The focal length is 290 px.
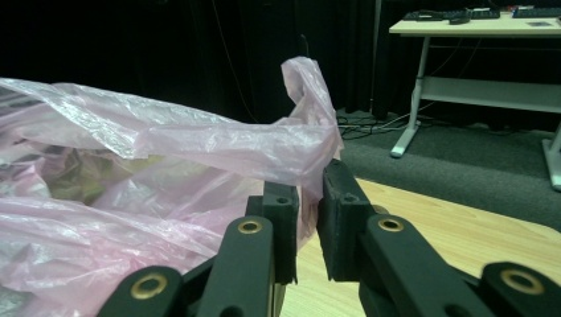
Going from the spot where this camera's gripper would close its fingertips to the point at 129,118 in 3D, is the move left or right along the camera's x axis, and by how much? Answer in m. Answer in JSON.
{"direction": "left", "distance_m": 0.087}

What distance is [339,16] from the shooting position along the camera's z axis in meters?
1.915

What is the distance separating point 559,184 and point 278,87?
57.97 inches

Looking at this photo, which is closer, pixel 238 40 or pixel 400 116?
pixel 238 40

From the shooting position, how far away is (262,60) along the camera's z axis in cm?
161.0

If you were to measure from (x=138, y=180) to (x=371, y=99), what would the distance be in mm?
2208

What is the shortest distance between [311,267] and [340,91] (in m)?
2.002

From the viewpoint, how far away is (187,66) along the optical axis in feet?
4.596

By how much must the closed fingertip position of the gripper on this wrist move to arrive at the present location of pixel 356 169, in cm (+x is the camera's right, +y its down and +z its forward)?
(43.8, 5.9, 156.4)

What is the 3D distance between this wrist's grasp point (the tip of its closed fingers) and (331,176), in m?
0.025

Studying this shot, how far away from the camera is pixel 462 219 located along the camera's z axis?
447 mm

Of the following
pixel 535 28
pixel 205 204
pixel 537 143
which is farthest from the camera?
pixel 537 143

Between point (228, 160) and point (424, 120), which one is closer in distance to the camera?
point (228, 160)

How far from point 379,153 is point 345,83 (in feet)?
2.228

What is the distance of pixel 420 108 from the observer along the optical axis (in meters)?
2.014

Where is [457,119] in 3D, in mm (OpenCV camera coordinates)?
(1239, -273, 1998)

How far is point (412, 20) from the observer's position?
59.06 inches

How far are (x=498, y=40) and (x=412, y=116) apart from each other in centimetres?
59.6

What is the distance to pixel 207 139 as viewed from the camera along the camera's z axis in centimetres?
10.5

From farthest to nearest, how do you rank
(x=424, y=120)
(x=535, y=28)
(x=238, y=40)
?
(x=424, y=120)
(x=238, y=40)
(x=535, y=28)

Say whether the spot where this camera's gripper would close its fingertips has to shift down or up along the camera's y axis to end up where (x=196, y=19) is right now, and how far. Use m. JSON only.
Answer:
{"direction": "up", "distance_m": 0.635}

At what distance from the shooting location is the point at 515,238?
1.338 ft

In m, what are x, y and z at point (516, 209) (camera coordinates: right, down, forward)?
(1.082, 0.233, 1.303)

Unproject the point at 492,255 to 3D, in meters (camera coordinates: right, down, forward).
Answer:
(0.290, 0.133, 0.388)

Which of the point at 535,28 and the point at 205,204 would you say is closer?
the point at 205,204

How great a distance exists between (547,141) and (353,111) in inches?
47.02

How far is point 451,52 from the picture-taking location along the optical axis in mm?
1727
